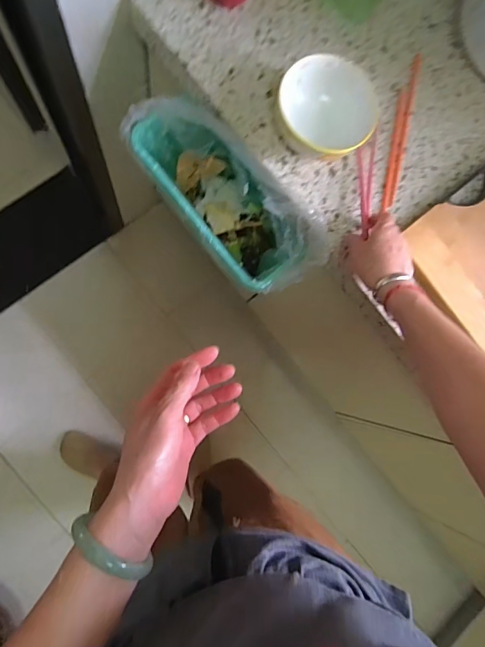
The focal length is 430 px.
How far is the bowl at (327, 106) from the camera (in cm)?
55.4
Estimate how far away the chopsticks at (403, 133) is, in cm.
61.1
